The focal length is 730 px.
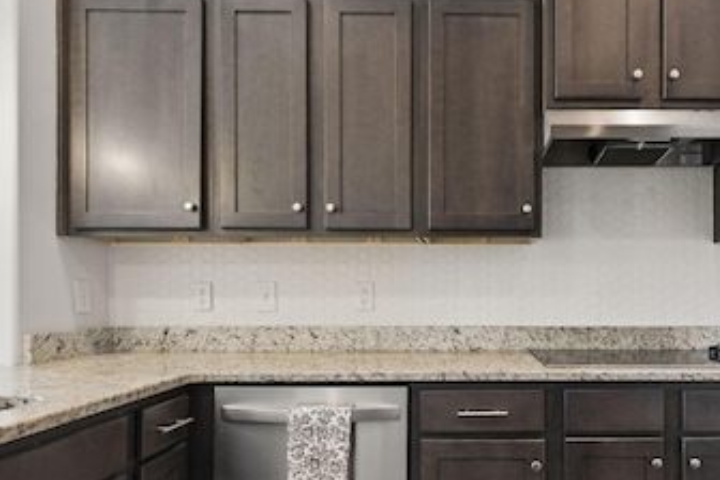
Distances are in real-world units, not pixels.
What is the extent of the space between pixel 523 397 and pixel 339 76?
1.42m

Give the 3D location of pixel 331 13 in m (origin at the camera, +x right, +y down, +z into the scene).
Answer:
(-0.10, -0.87, 2.93)

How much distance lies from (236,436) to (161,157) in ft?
3.73

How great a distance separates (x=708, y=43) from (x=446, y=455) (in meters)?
1.79

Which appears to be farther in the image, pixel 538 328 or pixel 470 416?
pixel 538 328

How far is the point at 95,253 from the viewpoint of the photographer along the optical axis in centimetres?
328

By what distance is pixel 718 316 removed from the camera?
2.98 metres

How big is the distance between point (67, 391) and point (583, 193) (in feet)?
6.94

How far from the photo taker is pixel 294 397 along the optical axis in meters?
2.51

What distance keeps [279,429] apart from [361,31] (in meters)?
1.53

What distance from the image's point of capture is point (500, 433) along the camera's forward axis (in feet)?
7.89

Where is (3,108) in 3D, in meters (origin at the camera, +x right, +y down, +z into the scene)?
(-1.20, -0.44, 2.77)

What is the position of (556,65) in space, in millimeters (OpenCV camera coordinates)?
(730, -646, 2661)

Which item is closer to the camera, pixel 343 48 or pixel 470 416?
pixel 470 416

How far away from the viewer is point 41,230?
2.92m

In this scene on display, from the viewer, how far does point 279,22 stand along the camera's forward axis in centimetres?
296

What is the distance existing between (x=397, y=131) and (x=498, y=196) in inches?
18.2

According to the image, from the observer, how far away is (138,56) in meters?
3.03

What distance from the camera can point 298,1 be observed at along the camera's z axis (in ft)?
9.68

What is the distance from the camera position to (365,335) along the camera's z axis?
3.17 meters

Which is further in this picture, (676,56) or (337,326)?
(337,326)
